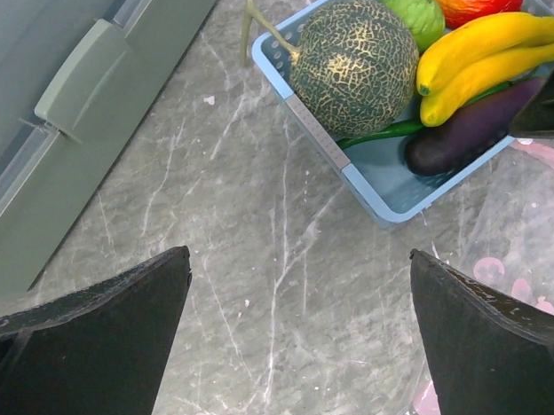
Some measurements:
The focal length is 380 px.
nearer to lens (the point at (142, 238) / the point at (318, 42)) ... point at (318, 42)
farther one between the point at (257, 17) and the point at (476, 163) ... point at (257, 17)
est. distance the point at (476, 163) to the point at (528, 69) (centimetres) ... 15.3
Euclidean distance the point at (257, 17) to the point at (142, 238) (centimetres) ... 24.1
the point at (395, 100) → the point at (112, 45) length (centimetres) ... 22.9
the point at (395, 100)/the point at (528, 69) farther from lens ... point at (528, 69)
